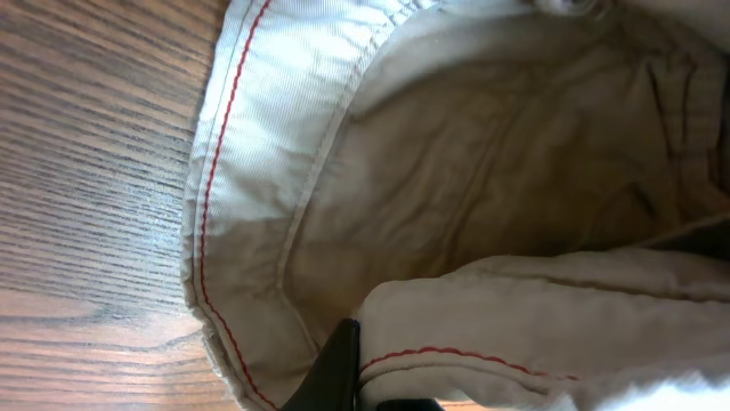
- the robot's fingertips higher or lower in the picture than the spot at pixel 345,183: lower
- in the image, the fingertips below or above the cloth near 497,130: below
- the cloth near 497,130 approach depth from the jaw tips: 5.8 centimeters
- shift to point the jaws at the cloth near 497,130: 4.7 centimeters to the right / 3.9 centimeters up
